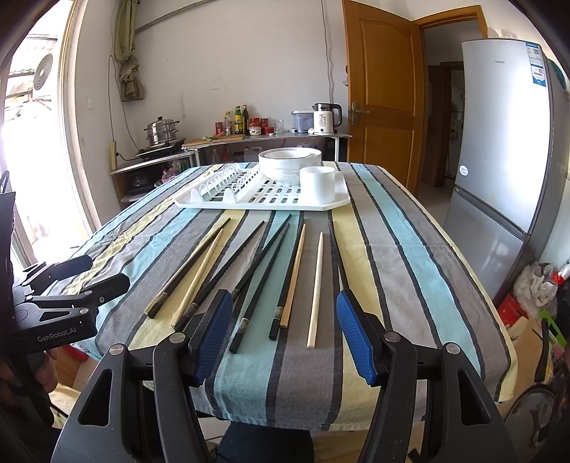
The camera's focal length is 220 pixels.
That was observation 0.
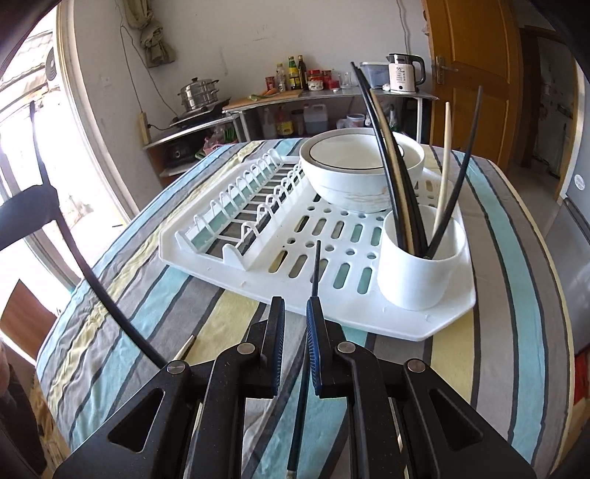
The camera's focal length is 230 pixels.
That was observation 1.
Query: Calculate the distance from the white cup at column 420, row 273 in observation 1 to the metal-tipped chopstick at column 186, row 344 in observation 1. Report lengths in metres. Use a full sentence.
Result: The segment joining the white cup at column 420, row 273 in observation 1 and the metal-tipped chopstick at column 186, row 344 in observation 1 has a length of 0.21 m.
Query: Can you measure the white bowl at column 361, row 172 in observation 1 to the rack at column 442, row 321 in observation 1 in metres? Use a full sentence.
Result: The vector from the white bowl at column 361, row 172 in observation 1 to the rack at column 442, row 321 in observation 1 has a length of 0.15 m.
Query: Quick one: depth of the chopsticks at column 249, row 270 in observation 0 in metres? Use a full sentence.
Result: The range from the camera to the chopsticks at column 249, row 270 in observation 0 is 0.27 m.
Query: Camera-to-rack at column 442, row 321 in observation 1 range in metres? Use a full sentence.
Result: The rack at column 442, row 321 in observation 1 lies at roughly 0.15 m from the camera.
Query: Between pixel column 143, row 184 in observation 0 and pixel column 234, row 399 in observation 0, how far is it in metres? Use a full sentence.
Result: Going straight from pixel column 234, row 399 in observation 0 to pixel column 143, row 184 in observation 0 covers 1.82 m.
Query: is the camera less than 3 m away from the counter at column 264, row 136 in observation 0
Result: yep
